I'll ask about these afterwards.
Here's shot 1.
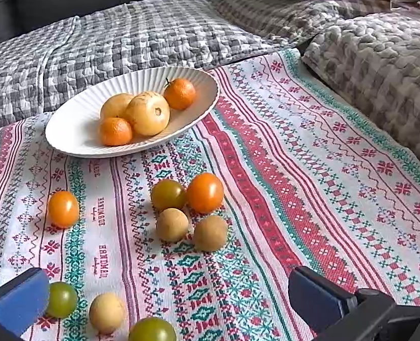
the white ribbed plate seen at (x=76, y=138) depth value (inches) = 17
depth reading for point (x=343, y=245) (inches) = 11
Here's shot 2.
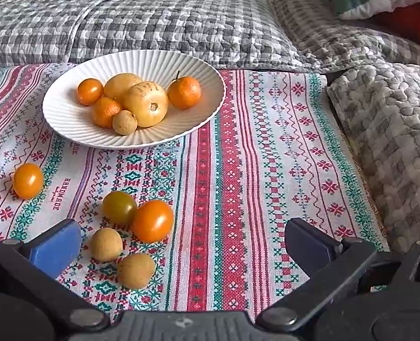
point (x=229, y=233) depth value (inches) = 11
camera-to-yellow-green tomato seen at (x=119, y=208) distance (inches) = 10
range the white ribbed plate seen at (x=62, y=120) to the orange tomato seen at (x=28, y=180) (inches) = 3
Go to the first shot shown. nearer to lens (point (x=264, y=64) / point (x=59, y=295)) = point (x=59, y=295)
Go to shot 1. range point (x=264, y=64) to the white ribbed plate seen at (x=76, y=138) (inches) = 11
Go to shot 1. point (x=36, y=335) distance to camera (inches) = 9
